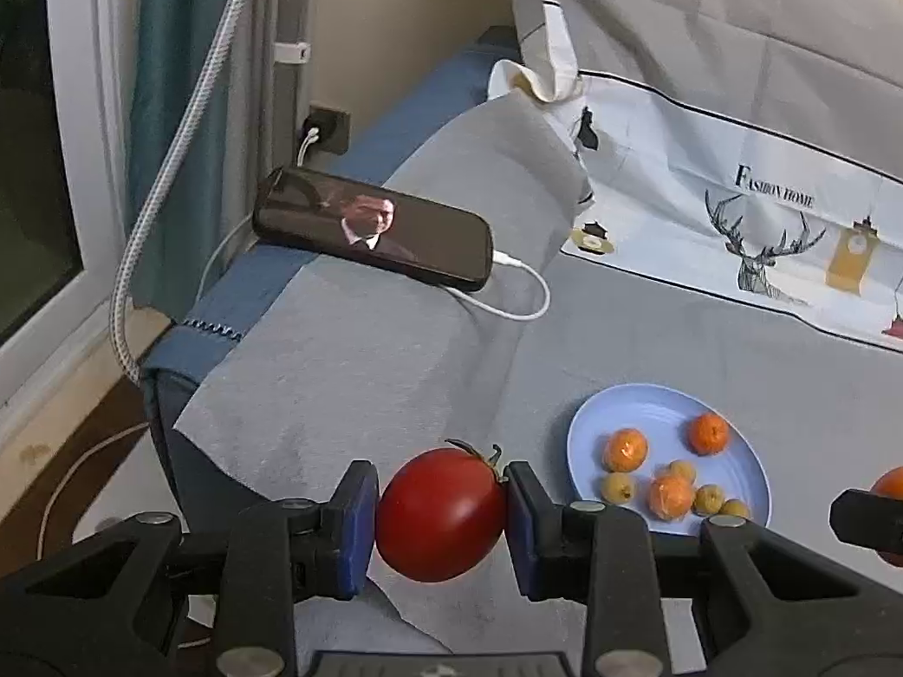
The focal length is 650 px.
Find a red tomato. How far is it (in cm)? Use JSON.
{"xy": [440, 511], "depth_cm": 12.8}
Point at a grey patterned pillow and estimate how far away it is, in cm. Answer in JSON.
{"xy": [808, 106], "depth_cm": 71.7}
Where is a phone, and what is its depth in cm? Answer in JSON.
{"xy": [370, 227], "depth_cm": 42.9}
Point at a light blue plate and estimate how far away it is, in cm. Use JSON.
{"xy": [600, 413], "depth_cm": 55.7}
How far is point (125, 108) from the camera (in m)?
0.973
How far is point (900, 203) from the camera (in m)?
0.726
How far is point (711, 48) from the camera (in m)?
0.721
